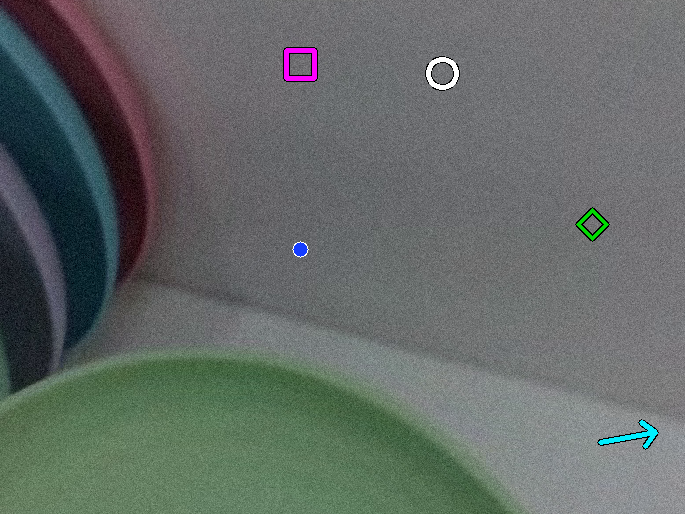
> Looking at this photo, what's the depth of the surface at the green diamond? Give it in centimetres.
38.7cm
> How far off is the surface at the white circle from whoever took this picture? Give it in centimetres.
36.8cm
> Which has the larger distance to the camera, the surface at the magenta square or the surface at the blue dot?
the surface at the blue dot
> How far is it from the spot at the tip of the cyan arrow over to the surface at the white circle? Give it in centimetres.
18.6cm
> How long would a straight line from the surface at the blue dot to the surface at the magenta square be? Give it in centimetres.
9.8cm
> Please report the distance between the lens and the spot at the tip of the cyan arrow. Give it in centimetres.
44.5cm
